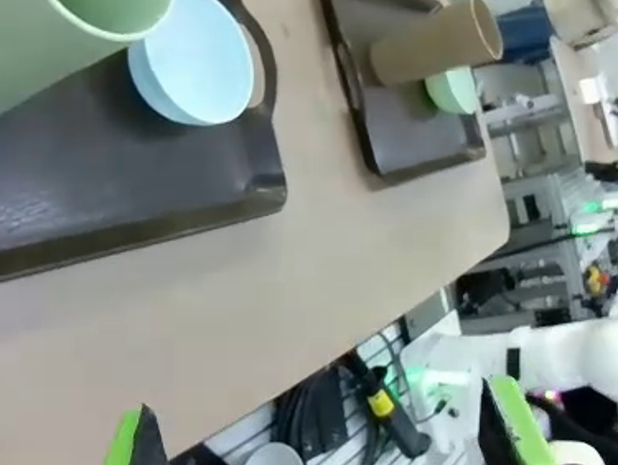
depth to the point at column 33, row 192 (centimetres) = 36.4
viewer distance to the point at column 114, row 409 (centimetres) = 39.4
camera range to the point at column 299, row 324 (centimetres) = 56.6
